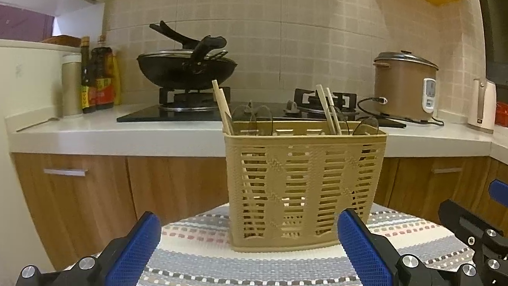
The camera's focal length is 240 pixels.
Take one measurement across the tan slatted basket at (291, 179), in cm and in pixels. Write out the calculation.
Actual size ≈ 16.5 cm
Opposite edges: (304, 120), (311, 248)
Size in pixels = sqrt((311 - 304)^2 + (248 - 120)^2) = 128 px
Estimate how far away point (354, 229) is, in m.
0.094
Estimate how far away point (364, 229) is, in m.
0.090
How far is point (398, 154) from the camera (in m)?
0.453
